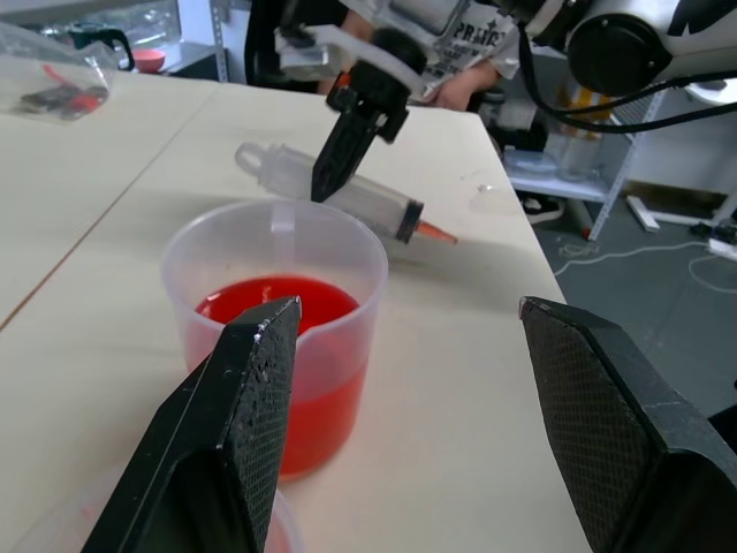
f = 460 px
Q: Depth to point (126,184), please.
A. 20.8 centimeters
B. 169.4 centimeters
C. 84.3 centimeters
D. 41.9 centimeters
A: D
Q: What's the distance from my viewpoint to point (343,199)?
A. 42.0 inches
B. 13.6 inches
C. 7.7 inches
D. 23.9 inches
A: B
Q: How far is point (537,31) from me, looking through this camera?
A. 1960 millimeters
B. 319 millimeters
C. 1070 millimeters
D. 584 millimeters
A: B
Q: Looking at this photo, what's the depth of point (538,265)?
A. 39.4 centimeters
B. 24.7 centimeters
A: A
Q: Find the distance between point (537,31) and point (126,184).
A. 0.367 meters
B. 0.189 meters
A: A
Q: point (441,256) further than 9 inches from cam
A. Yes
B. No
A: A
